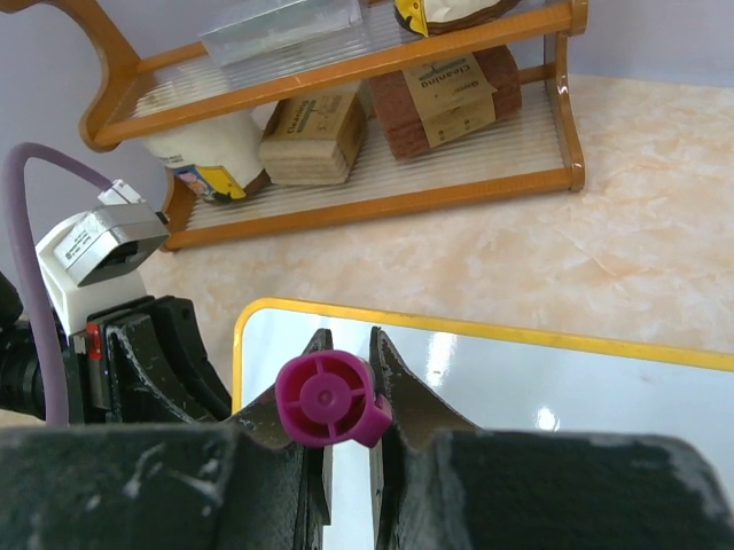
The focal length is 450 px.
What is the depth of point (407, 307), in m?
0.429
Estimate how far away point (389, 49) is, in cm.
38.5
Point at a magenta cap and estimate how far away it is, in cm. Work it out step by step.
Pixel: (325, 389)
Endpoints: (332, 350), (334, 443)
Apparent size = √((334 − 332)² + (443 − 350)²) = 93 px
True size ≈ 1.5 cm
Distance from the camera = focal length × true size / apparent size = 450 × 1.5 / 93 = 7.3 cm
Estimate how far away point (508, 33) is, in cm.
34.9
